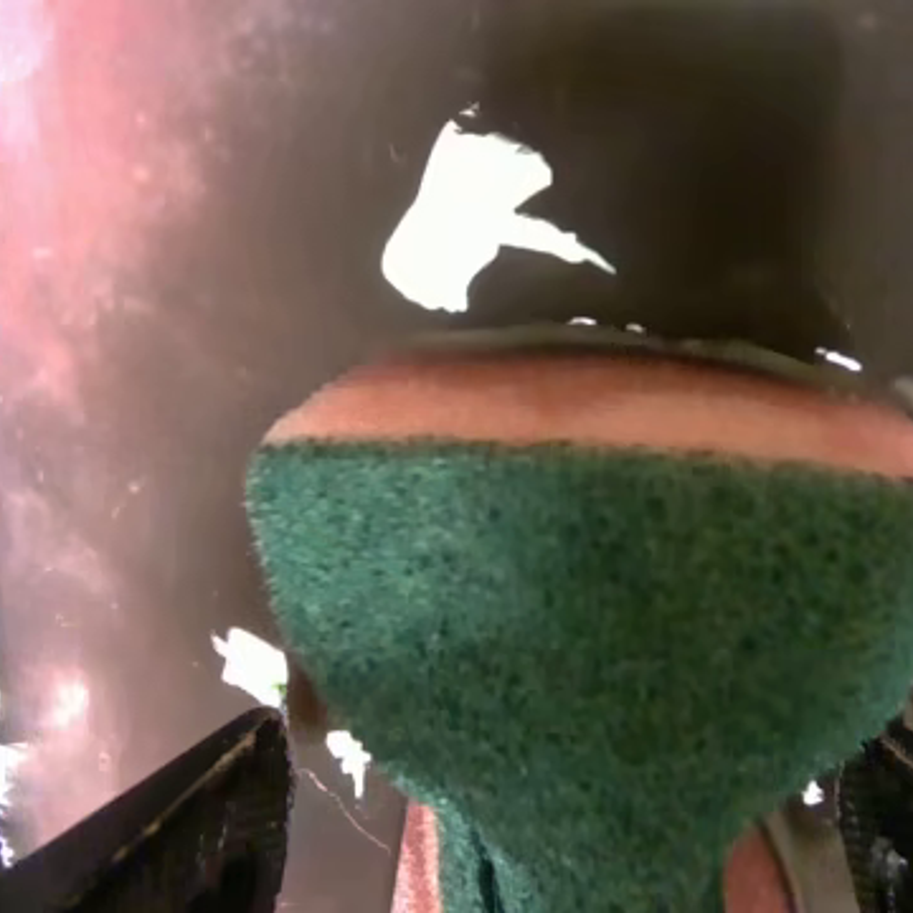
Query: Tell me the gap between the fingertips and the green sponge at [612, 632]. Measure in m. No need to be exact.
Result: 0.04 metres, roughly.
